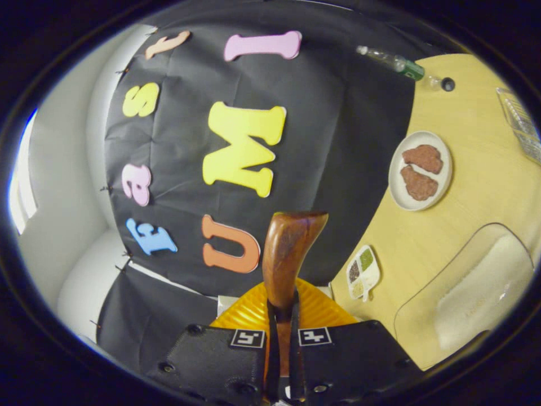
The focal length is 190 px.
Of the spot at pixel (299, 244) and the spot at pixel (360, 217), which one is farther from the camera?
The spot at pixel (360, 217).
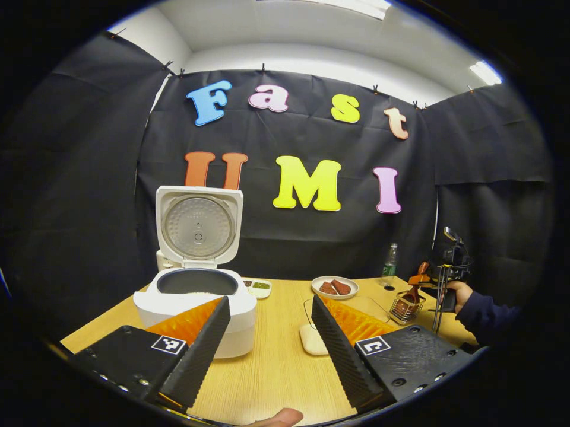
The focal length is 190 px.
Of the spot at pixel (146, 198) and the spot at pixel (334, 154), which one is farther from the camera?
The spot at pixel (334, 154).
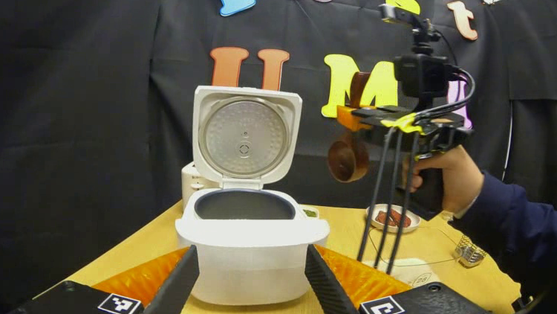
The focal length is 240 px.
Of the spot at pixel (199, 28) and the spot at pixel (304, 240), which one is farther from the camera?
The spot at pixel (199, 28).
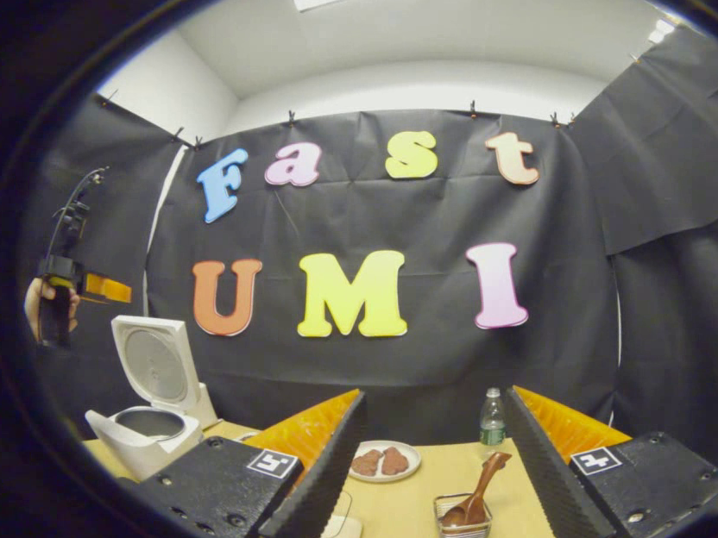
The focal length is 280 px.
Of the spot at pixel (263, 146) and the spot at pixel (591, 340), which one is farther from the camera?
The spot at pixel (263, 146).
